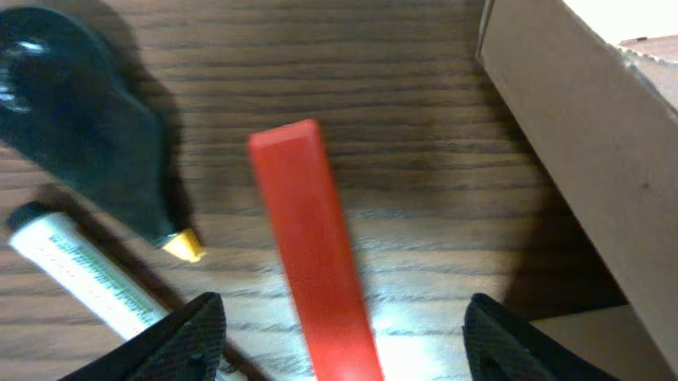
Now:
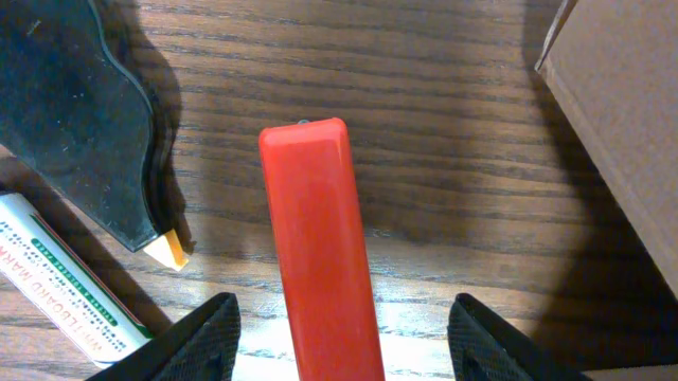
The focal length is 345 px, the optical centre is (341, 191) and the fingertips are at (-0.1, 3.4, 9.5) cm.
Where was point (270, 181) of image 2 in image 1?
[261, 181]
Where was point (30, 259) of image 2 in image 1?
[78, 263]
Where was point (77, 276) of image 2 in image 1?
[116, 274]
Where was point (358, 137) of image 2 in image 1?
[334, 133]
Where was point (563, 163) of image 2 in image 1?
[514, 135]
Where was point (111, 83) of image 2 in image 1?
[125, 113]
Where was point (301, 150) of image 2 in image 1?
[282, 149]
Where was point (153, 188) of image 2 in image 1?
[167, 196]
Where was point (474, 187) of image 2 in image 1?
[440, 165]
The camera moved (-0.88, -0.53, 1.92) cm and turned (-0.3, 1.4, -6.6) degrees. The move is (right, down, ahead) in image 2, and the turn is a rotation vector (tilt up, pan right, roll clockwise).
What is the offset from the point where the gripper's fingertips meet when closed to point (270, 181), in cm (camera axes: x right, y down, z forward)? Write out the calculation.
In image 1: (261, 181)
Lens distortion: small
Without the rotation = (261, 181) rotated by (0.3, -1.4, 6.6) degrees = (254, 169)
Disparity in x = 254 - 270 = -16 px
Pixels from centre = 254 - 341 = -87 px
Depth = (focal length * move right - pixels from centre * move ahead) / disparity = (345 * (-0.88) - (-87) * 1.92) / (-16) = (-303.6 - (-167.04)) / (-16) = -136.56 / (-16) = 8.5 cm
Right of the camera = (x - centre x) * depth / focal length = (270 - 341) * 8.5 / 345 = -1.7 cm
Down from the camera = (y - centre y) * depth / focal length = (181 - 191) * 8.5 / 345 = -0.2 cm
Offset = (right, down, depth) - fingertips = (-1.7, -0.2, 8.5) - (-0.1, 3.4, 9.5) = (-1.6, -3.6, -1.0) cm
Would the fingertips close on that exact spot? no
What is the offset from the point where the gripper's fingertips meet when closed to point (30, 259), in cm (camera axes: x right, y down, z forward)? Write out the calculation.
In image 1: (78, 263)
Lens distortion: small
Without the rotation = (78, 263) rotated by (0.3, -1.4, 6.6) degrees = (58, 231)
Disparity in x = 58 - 30 = 28 px
Pixels from centre = 58 - 341 = -283 px
Depth = (focal length * move right - pixels from centre * move ahead) / disparity = (345 * (-0.88) - (-283) * 1.92) / 28 = (-303.6 - (-543.36)) / 28 = 239.76 / 28 = 8.6 cm
Right of the camera = (x - centre x) * depth / focal length = (30 - 341) * 8.6 / 345 = -7.8 cm
Down from the camera = (y - centre y) * depth / focal length = (259 - 191) * 8.6 / 345 = 1.7 cm
Offset = (right, down, depth) - fingertips = (-7.8, 1.7, 8.6) - (-0.1, 3.4, 9.5) = (-7.7, -1.7, -0.9) cm
Would the fingertips close on that exact spot? no
